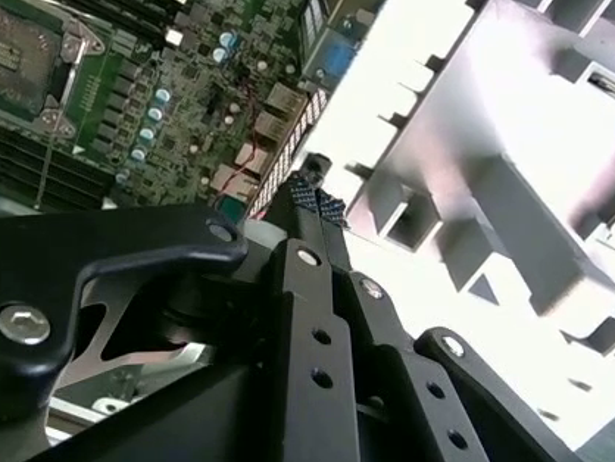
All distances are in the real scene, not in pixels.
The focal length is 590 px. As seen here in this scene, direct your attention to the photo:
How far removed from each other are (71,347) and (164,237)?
0.03 metres

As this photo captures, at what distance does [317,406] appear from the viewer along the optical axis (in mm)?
77

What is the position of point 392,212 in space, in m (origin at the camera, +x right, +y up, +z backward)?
(0.051, 0.011, -0.361)

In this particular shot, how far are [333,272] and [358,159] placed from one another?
0.27 metres

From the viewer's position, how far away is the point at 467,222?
0.41 m

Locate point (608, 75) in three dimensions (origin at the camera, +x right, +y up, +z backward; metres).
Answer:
(0.164, 0.085, -0.336)

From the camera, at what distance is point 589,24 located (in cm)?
30.9

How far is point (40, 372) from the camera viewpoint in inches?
2.57

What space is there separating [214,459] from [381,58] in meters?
0.32

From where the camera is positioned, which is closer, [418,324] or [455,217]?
[455,217]

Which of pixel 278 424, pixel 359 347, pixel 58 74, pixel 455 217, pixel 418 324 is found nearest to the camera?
pixel 278 424

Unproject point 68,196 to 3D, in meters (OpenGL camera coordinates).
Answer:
(-0.155, 0.023, -0.367)

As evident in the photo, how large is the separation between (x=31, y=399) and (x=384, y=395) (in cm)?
5.5

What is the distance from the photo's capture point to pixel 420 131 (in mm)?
375

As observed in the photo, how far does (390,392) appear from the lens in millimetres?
96

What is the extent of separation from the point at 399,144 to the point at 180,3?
15.8cm

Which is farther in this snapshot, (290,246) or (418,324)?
(418,324)

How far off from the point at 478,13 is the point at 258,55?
4.99 inches

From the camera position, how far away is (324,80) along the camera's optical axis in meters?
0.23

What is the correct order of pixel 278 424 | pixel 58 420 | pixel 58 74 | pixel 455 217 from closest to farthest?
pixel 278 424 → pixel 58 420 → pixel 58 74 → pixel 455 217

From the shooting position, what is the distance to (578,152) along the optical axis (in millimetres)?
385

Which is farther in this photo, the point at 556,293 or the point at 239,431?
the point at 556,293

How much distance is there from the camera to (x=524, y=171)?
391 millimetres
